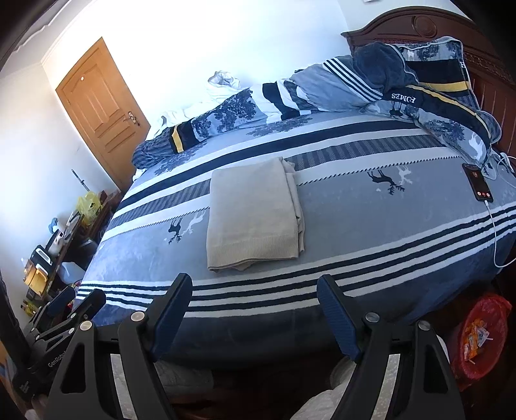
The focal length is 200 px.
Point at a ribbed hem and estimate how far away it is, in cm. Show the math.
Location: (274, 247)
Opposite edges: (207, 259), (298, 243)
Size in pixels = sqrt((298 - 207)^2 + (259 - 243)^2) = 92 px
Actual size ≈ 19.6 cm
Distance from the camera = focal length * actual size / size in pixels = 200 * 19.6 / 92 = 42.6 cm
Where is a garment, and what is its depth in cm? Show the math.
Location: (257, 222)
Opposite edges: (208, 223), (300, 205)
Size in pixels = sqrt((300 - 208)^2 + (223 - 205)^2) = 94 px
Actual size ≈ 22.1 cm
Distance from the camera = focal length * actual size / size in pixels = 200 * 22.1 / 94 = 47.0 cm
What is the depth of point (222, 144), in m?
0.95
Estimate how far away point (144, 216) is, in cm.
72.4
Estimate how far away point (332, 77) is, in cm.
63.2
